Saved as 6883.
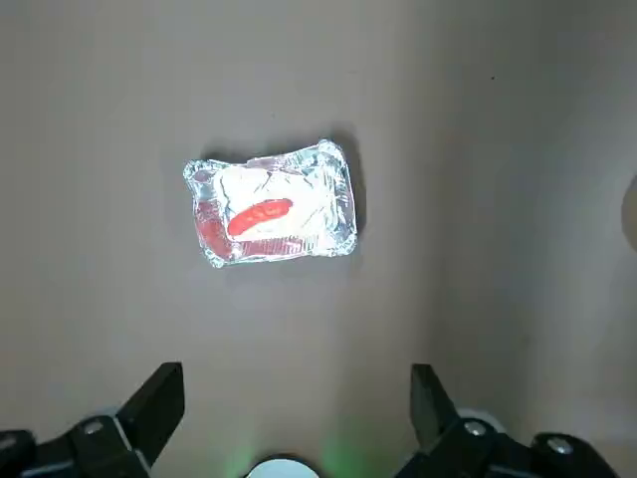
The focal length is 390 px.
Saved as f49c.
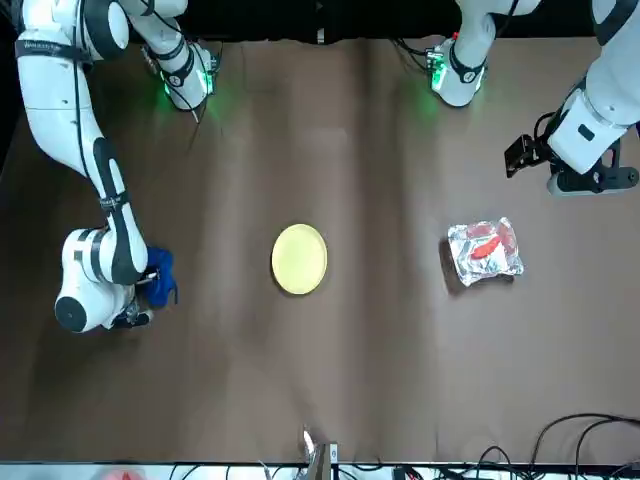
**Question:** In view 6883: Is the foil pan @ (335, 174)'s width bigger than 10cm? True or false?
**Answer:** true

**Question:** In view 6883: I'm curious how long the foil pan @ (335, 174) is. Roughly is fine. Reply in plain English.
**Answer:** Measured along its longest side, the foil pan @ (335, 174) is about 23cm.

